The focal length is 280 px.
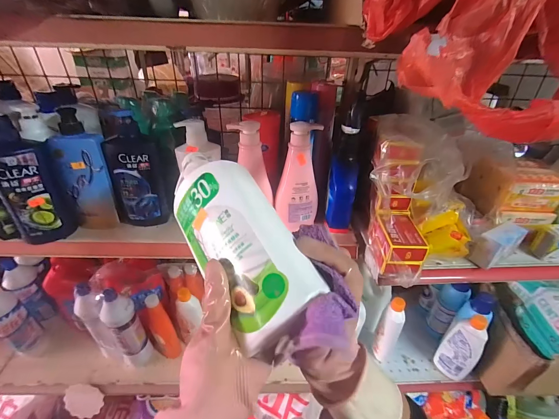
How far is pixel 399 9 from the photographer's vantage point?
9.62 inches

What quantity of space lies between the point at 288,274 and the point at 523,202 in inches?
22.10

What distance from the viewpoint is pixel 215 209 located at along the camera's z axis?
0.837ft

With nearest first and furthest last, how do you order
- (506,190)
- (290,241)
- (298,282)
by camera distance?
(298,282), (290,241), (506,190)

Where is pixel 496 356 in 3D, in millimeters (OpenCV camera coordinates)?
(542, 369, 697)

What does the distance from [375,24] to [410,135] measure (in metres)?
0.261

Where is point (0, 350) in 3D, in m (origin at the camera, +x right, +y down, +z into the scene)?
(-0.793, 0.402, 0.791)

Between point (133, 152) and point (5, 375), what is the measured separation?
77.1cm

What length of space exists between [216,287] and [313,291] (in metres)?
0.080

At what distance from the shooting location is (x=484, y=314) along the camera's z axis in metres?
0.669

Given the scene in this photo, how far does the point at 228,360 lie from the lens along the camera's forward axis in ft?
0.719

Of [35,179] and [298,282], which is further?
[35,179]

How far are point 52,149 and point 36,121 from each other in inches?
3.21

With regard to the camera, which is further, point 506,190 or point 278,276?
point 506,190

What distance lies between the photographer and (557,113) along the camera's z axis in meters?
0.194

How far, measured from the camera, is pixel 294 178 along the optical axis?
0.513m

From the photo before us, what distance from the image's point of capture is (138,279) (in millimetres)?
764

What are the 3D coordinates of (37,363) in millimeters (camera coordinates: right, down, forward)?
(-697, 445, 803)

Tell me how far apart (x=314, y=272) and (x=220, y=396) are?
0.118 meters

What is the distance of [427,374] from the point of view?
75.5 centimetres

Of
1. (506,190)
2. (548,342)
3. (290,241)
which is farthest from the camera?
(548,342)

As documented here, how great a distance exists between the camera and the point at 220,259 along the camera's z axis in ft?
0.793
